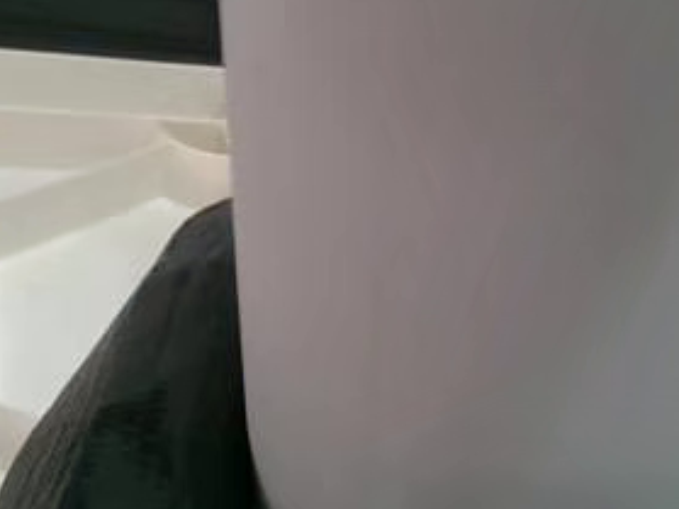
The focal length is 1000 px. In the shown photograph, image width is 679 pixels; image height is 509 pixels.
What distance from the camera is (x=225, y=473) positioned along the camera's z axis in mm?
60

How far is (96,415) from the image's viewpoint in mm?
62

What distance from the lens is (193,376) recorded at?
63 millimetres

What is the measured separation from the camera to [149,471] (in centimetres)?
5.8

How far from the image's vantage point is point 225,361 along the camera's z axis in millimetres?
65

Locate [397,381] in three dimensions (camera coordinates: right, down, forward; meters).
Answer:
(0.003, 0.007, 0.053)

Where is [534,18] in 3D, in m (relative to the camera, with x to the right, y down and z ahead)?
(0.010, -0.012, 0.050)

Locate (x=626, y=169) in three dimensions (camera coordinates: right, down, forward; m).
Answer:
(0.016, -0.005, 0.053)

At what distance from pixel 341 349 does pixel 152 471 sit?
14 millimetres

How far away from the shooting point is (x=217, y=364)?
64 millimetres

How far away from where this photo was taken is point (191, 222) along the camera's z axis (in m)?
0.078

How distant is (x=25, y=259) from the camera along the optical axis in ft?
1.363

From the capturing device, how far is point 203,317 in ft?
0.219

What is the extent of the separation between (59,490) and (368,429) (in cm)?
1.8
